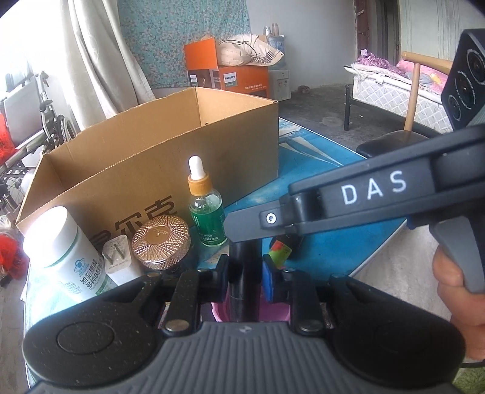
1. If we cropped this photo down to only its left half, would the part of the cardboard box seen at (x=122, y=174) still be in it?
yes
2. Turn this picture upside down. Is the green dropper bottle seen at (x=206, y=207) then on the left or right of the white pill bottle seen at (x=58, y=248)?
left
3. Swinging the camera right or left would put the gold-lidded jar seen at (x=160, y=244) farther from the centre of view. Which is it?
right
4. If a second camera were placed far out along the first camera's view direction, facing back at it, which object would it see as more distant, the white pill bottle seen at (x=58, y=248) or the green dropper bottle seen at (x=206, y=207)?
the white pill bottle
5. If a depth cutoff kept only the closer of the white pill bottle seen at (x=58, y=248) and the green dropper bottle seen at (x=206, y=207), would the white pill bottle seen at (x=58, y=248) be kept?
yes
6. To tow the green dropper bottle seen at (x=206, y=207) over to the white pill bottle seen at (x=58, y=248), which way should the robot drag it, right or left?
left
